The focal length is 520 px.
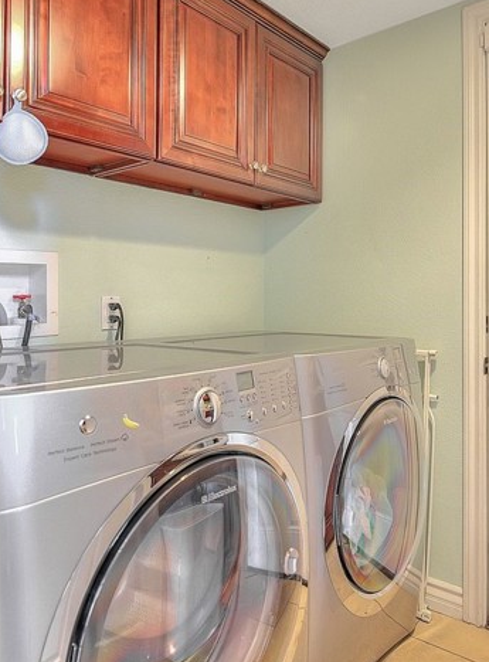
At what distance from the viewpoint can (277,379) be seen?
4.01ft

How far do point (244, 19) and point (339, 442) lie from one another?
1.52 meters

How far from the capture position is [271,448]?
1.16 meters

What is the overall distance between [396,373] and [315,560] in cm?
64

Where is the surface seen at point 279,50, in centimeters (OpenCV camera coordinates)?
(14, -111, 202)

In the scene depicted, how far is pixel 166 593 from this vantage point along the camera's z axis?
104 cm

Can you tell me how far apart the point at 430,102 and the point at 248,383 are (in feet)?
4.80

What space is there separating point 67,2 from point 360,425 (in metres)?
1.38

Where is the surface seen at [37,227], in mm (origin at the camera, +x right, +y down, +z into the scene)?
(-647, -326, 1670)

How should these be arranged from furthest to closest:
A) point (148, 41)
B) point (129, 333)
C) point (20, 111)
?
point (129, 333)
point (148, 41)
point (20, 111)

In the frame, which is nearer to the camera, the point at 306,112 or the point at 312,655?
the point at 312,655

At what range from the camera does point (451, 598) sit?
192cm

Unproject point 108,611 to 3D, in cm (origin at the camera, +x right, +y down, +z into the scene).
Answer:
(-23, 48, 91)

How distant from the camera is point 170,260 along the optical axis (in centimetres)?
206

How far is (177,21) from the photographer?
64.4 inches

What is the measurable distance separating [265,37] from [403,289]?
3.63 ft

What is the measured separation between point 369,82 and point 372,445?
1501mm

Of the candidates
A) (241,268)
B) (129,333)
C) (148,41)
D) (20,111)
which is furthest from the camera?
(241,268)

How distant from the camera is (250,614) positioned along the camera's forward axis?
3.83 ft

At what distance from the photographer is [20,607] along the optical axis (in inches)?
30.6

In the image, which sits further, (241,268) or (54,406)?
(241,268)

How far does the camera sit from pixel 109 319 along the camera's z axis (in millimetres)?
1855

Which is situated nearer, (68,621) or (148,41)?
(68,621)
